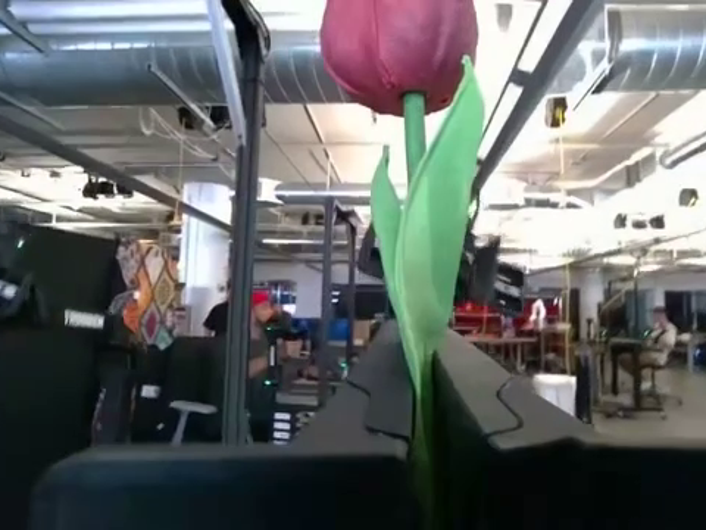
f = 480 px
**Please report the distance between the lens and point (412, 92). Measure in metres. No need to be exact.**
Around 0.10 m.

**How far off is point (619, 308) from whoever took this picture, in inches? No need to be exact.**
I'd estimate 199 in.

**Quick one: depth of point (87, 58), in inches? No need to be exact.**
115 in, roughly.

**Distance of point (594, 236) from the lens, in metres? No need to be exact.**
Point (594, 236) sits about 4.92 m away.

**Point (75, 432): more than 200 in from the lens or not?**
No.

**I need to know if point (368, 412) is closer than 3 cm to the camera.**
No.

